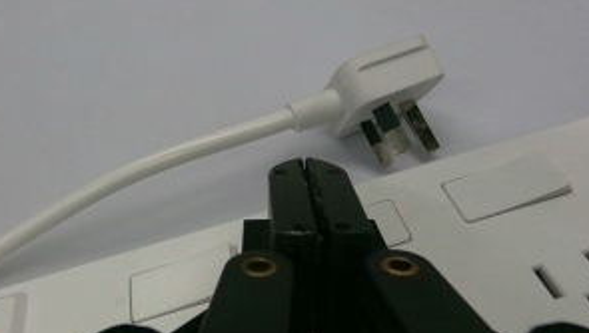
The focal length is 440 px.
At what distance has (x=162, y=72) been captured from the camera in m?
0.21

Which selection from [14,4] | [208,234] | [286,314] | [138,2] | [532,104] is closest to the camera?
[286,314]

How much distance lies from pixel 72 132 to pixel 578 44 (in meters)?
0.22

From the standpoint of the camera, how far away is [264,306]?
6.1cm

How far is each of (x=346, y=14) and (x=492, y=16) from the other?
0.226 feet

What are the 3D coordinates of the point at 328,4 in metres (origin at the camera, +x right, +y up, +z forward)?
(0.018, 0.087, 0.236)

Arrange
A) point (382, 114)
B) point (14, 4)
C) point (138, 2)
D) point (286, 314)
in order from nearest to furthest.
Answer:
1. point (286, 314)
2. point (382, 114)
3. point (138, 2)
4. point (14, 4)

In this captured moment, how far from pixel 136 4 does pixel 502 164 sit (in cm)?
23.4

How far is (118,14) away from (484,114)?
0.21m

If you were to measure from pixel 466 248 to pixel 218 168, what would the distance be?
0.10m

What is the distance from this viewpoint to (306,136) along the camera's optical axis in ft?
0.57

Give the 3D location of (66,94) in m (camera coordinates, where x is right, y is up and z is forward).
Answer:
(-0.115, 0.036, 0.212)

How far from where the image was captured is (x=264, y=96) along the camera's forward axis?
7.57 inches

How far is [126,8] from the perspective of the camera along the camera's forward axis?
0.26m

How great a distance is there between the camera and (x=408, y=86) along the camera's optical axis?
0.14 meters

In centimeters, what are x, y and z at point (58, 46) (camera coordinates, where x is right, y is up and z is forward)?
(-13.7, 7.0, 24.4)

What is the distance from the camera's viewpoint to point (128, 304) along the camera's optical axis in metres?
0.11

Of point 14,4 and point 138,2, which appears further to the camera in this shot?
point 14,4

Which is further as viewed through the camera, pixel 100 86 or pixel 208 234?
pixel 100 86

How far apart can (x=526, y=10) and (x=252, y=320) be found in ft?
0.70

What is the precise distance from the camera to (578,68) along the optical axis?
18.1 cm

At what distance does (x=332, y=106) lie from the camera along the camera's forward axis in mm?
147

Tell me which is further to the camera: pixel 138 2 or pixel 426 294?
pixel 138 2
